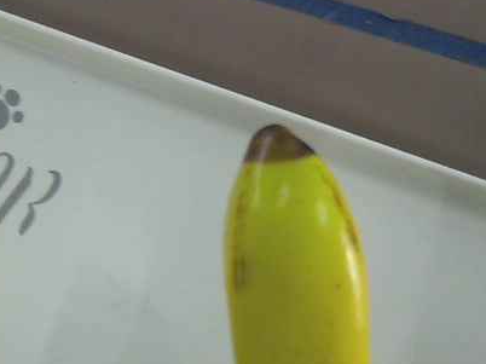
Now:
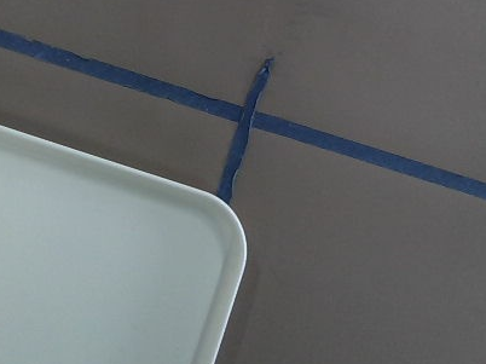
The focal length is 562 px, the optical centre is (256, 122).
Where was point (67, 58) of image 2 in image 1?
[368, 20]
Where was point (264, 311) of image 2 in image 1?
out of view
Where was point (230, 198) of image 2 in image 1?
out of view
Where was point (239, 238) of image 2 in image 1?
out of view
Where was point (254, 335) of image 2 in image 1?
out of view
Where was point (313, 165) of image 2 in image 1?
out of view
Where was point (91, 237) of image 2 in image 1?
[413, 280]
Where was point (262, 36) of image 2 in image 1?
out of view
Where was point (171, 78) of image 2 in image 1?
out of view
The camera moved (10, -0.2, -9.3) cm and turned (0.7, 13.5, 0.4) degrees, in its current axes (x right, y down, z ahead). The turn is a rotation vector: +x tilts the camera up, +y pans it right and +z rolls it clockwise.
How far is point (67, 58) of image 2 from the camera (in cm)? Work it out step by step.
Same point in image 1: (368, 20)
Lens distortion: small
With the camera's turn undone = (368, 20) rotated by (-0.7, -13.5, -0.4) degrees = (233, 29)
Parallax in x = 233 - 67 = 166 px
Pixels from centre = 233 - 256 = -23 px
Depth = (focal length * move right - pixels from centre * move ahead) / parallax = (562 * 10 - (-23) * (-9.3)) / 166 = (5620 - 213.9) / 166 = 5406.1 / 166 = 32.6 cm
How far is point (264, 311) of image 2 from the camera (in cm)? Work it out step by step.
Same point in image 1: out of view, so can't triangulate
Depth: about 32.3 cm
